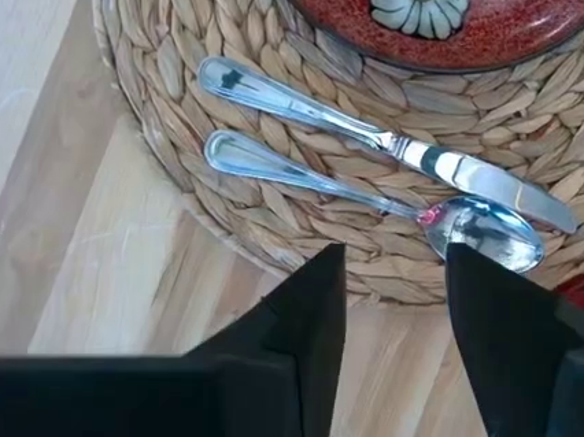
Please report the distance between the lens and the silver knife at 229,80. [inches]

9.2

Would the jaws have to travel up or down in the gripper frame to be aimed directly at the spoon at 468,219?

down

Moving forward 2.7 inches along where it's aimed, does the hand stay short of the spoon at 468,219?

yep

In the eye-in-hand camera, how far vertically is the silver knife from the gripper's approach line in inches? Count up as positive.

+1.2

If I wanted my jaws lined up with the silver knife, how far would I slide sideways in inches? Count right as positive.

-3.0

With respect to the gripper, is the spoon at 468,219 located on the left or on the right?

right

